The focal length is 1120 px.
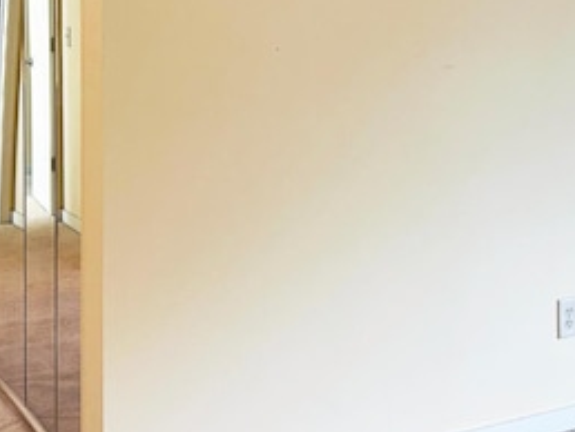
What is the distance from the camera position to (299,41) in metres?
3.09

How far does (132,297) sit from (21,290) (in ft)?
3.71

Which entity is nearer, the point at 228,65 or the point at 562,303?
the point at 228,65

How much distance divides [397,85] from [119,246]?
928 millimetres

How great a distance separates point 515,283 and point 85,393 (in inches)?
52.9

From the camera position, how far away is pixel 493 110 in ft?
11.2

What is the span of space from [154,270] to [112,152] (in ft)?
1.09

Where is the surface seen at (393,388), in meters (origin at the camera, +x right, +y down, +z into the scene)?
(0.32, 0.51, 3.37)

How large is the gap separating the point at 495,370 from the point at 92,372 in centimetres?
126

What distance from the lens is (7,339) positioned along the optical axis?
4.20 m

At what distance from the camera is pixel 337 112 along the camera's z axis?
3.17 meters

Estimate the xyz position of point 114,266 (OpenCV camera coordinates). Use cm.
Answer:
(-44, 12, 294)

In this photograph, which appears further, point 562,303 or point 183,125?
point 562,303

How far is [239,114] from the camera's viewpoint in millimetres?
3041

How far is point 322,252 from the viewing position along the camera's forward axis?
3202 millimetres

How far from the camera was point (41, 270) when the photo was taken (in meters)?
3.73

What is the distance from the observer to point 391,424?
338cm

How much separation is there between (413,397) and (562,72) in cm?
112

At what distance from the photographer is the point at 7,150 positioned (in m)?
3.98

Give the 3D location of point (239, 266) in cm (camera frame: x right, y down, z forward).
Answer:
(-13, 13, 310)
